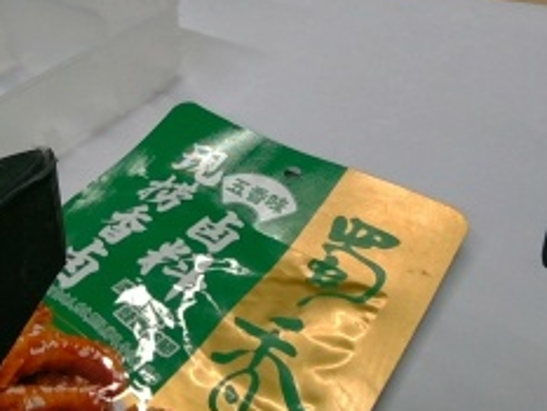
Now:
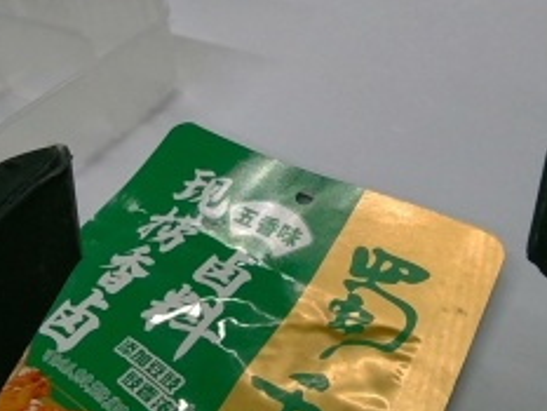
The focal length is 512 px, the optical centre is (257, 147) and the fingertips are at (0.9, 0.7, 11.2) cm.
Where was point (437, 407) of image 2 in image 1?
[397, 349]
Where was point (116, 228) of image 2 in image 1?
[118, 190]
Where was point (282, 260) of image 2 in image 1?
[269, 224]
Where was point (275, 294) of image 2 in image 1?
[260, 252]
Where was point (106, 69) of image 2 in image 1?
[118, 47]
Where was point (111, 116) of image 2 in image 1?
[118, 93]
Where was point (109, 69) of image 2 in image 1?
[120, 47]
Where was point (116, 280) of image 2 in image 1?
[115, 233]
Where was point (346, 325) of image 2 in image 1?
[322, 280]
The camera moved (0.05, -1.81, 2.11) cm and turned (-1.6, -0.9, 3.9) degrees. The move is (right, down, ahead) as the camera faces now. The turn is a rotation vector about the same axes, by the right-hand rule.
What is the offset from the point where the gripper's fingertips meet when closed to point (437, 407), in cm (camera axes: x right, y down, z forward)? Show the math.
Match in image 1: (397, 349)
Lens distortion: small
With the camera's turn undone = (397, 349) rotated by (1.6, 0.9, -3.9) degrees = (417, 323)
Disparity in y = 323 − 407 = -84 px
Pixels from centre = 323 − 147 = 176 px
Depth = (focal length × move down − pixels from centre × move ahead) / disparity = (512 × (-1.81) − 176 × 2.11) / (-84) = (-926.72 − 371.36) / (-84) = -1298.08 / (-84) = 15.5 cm
Right of the camera = (x − centre x) × depth / focal length = (437 − 257) × 15.5 / 512 = 5.4 cm
Down from the camera = (y − centre y) × depth / focal length = (407 − 147) × 15.5 / 512 = 7.9 cm
Offset = (right, down, depth) − fingertips = (5.4, 7.9, 15.5) − (0.9, 0.7, 11.2) = (4.5, 7.2, 4.3) cm
Between the fingers? no
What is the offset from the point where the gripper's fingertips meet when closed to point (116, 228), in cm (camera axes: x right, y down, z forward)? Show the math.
Match in image 1: (118, 190)
Lens distortion: small
With the camera's turn undone = (118, 190) rotated by (1.6, 0.9, -3.9) degrees = (130, 185)
Disparity in y = 185 − 228 = -43 px
Pixels from centre = 185 − 147 = 38 px
Depth = (focal length × move down − pixels from centre × move ahead) / disparity = (512 × (-1.81) − 38 × 2.11) / (-43) = (-926.72 − 80.18) / (-43) = -1006.9 / (-43) = 23.4 cm
Right of the camera = (x − centre x) × depth / focal length = (116 − 257) × 23.4 / 512 = -6.4 cm
Down from the camera = (y − centre y) × depth / focal length = (228 − 147) × 23.4 / 512 = 3.7 cm
Offset = (right, down, depth) − fingertips = (-6.4, 3.7, 23.4) − (0.9, 0.7, 11.2) = (-7.3, 3.0, 12.2) cm
Between the fingers? no
